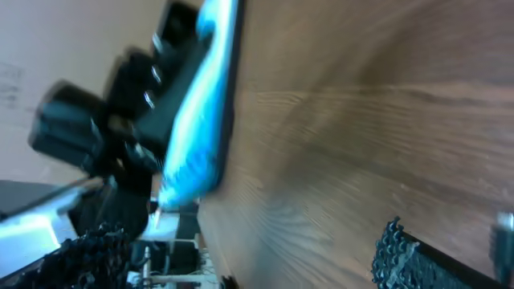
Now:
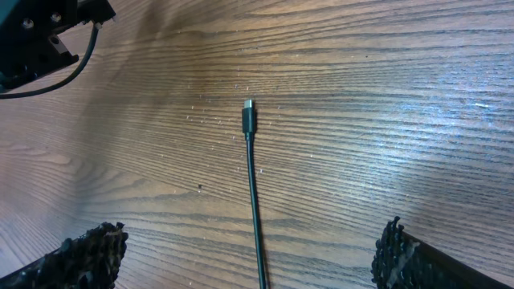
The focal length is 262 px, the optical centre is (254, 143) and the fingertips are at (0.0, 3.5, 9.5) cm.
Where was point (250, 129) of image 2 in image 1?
[506, 262]
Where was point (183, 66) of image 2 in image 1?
[395, 131]
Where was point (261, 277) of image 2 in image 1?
out of view
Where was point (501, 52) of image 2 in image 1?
out of view
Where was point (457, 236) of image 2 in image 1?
out of view
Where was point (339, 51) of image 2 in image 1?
out of view
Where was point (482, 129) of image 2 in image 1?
out of view
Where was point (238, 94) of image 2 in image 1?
[486, 195]
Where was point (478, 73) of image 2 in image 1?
out of view
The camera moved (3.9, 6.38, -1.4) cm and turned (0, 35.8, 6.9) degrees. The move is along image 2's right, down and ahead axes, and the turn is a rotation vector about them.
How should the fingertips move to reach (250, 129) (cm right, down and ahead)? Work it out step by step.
In image 1: (506, 262)
Lens distortion: small
With the camera's turn undone = (506, 262) rotated by (0, -35.8, -6.9) degrees = (299, 215)
Disparity in y = 215 − 129 = 86 px
Pixels from centre = 215 − 143 = 72 px
Depth = (focal length × move down − pixels from centre × move ahead) / disparity = (262 × 6.38 − 72 × (-1.4)) / 86 = (1671.56 − (-100.8)) / 86 = 1772.36 / 86 = 20.6 cm
Right of the camera = (x − centre x) × depth / focal length = (250 − 254) × 20.6 / 262 = -0.3 cm
Down from the camera = (y − centre y) × depth / focal length = (129 − 143) × 20.6 / 262 = -1.1 cm
Offset = (right, down, depth) − fingertips = (-0.3, -1.1, 20.6) − (0.0, 3.5, 9.5) = (-0.3, -4.6, 11.1) cm
Between the fingers? no
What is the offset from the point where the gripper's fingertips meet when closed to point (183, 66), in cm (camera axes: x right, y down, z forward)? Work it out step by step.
In image 1: (395, 131)
Lens distortion: small
With the camera's turn undone = (395, 131) rotated by (0, -35.8, -6.9) degrees = (218, 127)
Disparity in y = 127 − 66 = 61 px
Pixels from centre = 127 − 143 = -16 px
Depth = (focal length × move down − pixels from centre × move ahead) / disparity = (262 × 6.38 − (-16) × (-1.4)) / 61 = (1671.56 − 22.4) / 61 = 1649.16 / 61 = 27.0 cm
Right of the camera = (x − centre x) × depth / focal length = (183 − 254) × 27.0 / 262 = -7.3 cm
Down from the camera = (y − centre y) × depth / focal length = (66 − 143) × 27.0 / 262 = -7.9 cm
Offset = (right, down, depth) − fingertips = (-7.3, -7.9, 27.0) − (0.0, 3.5, 9.5) = (-7.3, -11.4, 17.5) cm
Between the fingers? no
